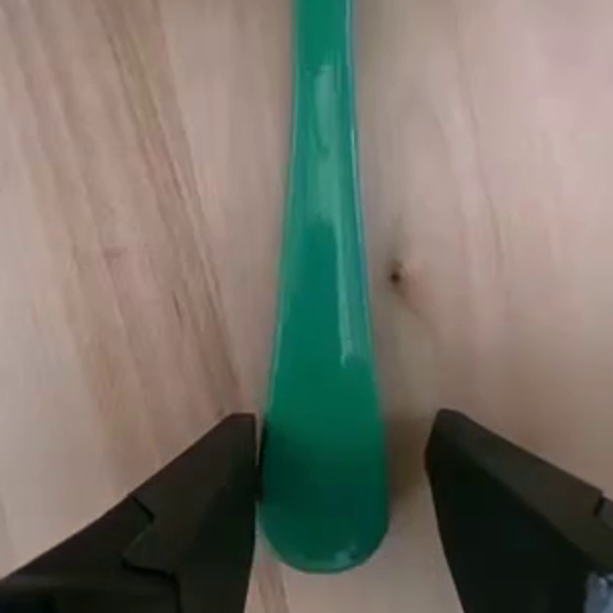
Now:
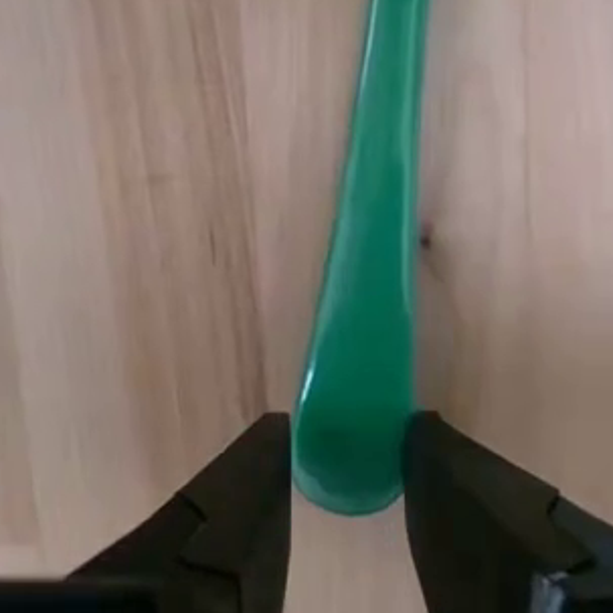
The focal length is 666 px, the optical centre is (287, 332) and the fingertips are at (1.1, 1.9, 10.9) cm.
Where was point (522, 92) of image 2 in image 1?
[468, 117]
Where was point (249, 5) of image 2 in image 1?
[182, 73]
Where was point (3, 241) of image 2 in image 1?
out of view
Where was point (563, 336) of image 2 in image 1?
[553, 357]
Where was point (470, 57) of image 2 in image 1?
[408, 96]
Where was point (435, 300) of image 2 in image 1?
[413, 335]
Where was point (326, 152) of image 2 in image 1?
[276, 210]
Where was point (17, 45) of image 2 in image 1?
out of view
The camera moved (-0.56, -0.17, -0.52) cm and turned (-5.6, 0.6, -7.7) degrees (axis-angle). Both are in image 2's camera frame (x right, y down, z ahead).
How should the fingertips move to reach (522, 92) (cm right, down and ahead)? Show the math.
Match in image 1: (468, 117)
Lens distortion: small
Without the rotation = (468, 117) rotated by (5.6, -0.6, 7.7) degrees = (499, 71)
Parallax in x = 499 - 522 = -23 px
Pixels from centre = 499 - 287 = 212 px
Depth = (focal length * move right - pixels from centre * move ahead) / parallax = (666 * (-0.56) - 212 * (-0.52)) / (-23) = (-372.96 - (-110.24)) / (-23) = -262.72 / (-23) = 11.4 cm
Right of the camera = (x - centre x) * depth / focal length = (522 - 287) * 11.4 / 666 = 4.0 cm
Down from the camera = (y - centre y) * depth / focal length = (92 - 332) * 11.4 / 666 = -4.1 cm
From the fingertips = (right, down, depth) - fingertips = (4.0, -4.1, 11.4) - (1.1, 1.9, 10.9) = (2.9, -6.0, 0.5) cm
Between the fingers? no
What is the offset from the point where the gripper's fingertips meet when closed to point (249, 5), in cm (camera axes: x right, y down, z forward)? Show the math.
Match in image 1: (182, 73)
Lens distortion: small
Without the rotation = (182, 73) rotated by (5.6, -0.6, 7.7) degrees = (212, -18)
Parallax in x = 212 - 249 = -37 px
Pixels from centre = 212 - 287 = -75 px
Depth = (focal length * move right - pixels from centre * move ahead) / parallax = (666 * (-0.56) - (-75) * (-0.52)) / (-37) = (-372.96 - 39) / (-37) = -411.96 / (-37) = 11.1 cm
Right of the camera = (x - centre x) * depth / focal length = (249 - 287) * 11.1 / 666 = -0.6 cm
Down from the camera = (y - centre y) * depth / focal length = (5 - 332) * 11.1 / 666 = -5.4 cm
From the fingertips = (right, down, depth) - fingertips = (-0.6, -5.4, 11.1) - (1.1, 1.9, 10.9) = (-1.7, -7.3, 0.2) cm
Between the fingers? no
